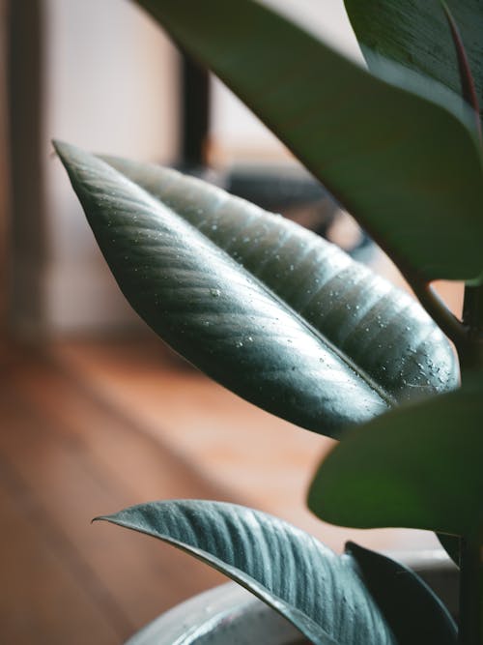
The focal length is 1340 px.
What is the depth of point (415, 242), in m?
0.459
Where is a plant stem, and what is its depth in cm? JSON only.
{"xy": [439, 311], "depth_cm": 49.9}
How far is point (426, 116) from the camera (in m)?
0.431
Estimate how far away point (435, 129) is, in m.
0.432
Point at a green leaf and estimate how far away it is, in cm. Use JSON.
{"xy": [260, 298], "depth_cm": 55.1}
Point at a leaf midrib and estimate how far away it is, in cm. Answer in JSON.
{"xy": [268, 290], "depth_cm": 57.0}
